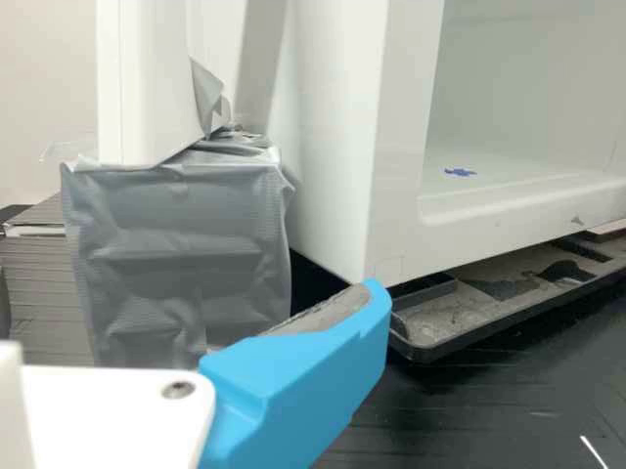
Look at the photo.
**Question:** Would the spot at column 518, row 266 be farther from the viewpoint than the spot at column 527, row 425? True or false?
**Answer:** true

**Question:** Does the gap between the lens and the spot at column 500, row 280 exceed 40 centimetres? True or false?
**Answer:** false

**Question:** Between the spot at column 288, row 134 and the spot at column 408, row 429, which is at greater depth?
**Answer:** the spot at column 288, row 134

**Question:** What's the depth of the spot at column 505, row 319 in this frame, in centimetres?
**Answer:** 24.6 centimetres

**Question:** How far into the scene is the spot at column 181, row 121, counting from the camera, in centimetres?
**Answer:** 19.2 centimetres

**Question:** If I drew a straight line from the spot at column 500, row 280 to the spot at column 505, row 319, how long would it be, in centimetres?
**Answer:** 4.5 centimetres

